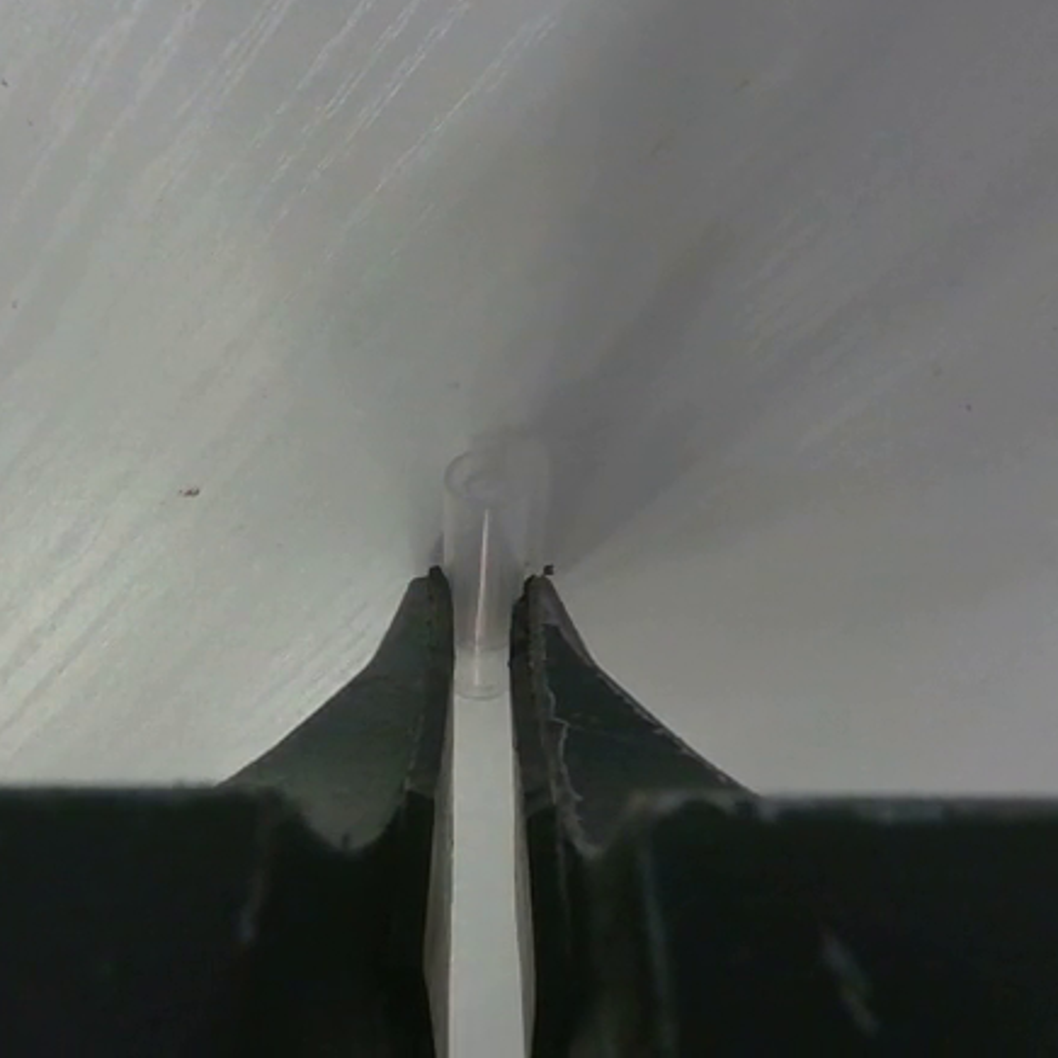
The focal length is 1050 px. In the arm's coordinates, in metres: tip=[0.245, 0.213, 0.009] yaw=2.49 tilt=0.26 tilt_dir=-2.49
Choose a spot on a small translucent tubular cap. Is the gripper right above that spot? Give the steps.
Small translucent tubular cap: pixel (498, 474)
Spot straight below the gripper: (483, 572)
Gap right in the picture: about 0.002 m
Gap up in the picture: about 0.018 m
Picture right, in the arm's axes = (cos(yaw), sin(yaw)) = (cos(2.49), sin(2.49)) = (-0.795, 0.606)
Picture up, in the arm's axes = (-sin(yaw), cos(yaw)) = (-0.606, -0.795)
Move = gap right * picture right + gap up * picture up = 0.002 * (-0.795, 0.606) + 0.018 * (-0.606, -0.795) = (-0.012, -0.013) m
Goal = tip + move = (0.245, 0.213) + (-0.012, -0.013) = (0.233, 0.200) m
Length of the move = sqrt((-0.012)^2 + (-0.013)^2) = 0.018 m
Lined up (within 0.02 m)? 0.018 < 0.02, so yes
